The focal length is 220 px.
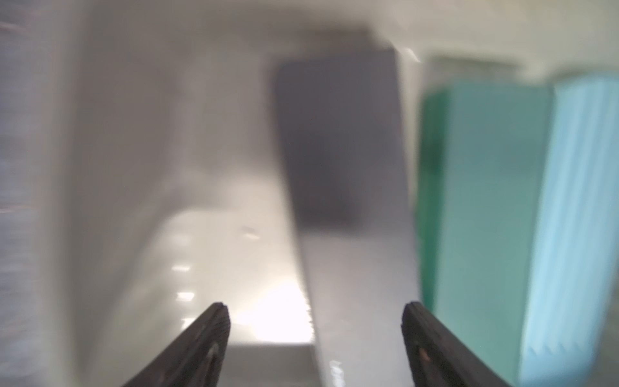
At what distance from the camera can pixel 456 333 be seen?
0.14m

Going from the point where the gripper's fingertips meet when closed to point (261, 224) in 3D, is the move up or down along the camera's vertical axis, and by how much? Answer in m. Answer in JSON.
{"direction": "up", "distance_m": 0.030}

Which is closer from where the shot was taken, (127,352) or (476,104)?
(476,104)

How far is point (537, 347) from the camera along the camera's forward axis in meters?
0.16

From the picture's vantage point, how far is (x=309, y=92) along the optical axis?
11.0 cm

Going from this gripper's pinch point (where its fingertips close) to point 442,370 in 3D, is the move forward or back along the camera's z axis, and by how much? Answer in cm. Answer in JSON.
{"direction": "back", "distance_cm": 2.7}

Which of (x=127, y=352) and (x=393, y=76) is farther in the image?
(x=127, y=352)

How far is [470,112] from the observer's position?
12.4cm

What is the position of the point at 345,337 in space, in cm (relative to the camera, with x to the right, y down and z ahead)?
(2.0, 8.2, 12.9)

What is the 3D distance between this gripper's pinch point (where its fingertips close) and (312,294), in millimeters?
28

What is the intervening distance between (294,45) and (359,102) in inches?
2.06

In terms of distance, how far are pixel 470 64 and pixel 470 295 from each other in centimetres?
14.3

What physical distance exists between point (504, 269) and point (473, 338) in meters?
0.05

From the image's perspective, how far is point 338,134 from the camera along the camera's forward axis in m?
0.11

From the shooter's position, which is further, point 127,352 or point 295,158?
point 127,352

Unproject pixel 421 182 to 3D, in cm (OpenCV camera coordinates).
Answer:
(7.2, -0.5, 14.4)

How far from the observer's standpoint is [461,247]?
0.437 ft

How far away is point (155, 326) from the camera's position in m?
0.14

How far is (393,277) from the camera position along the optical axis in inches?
5.05

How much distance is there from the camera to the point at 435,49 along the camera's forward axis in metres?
0.14

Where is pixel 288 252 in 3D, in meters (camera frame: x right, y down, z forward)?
(-0.016, 0.040, 0.149)

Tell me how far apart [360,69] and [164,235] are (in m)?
0.15

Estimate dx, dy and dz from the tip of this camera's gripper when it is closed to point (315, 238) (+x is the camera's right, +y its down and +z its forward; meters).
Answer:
(0.002, -0.026, 0.024)

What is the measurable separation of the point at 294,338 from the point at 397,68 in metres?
0.18

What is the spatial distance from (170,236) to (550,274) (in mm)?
256
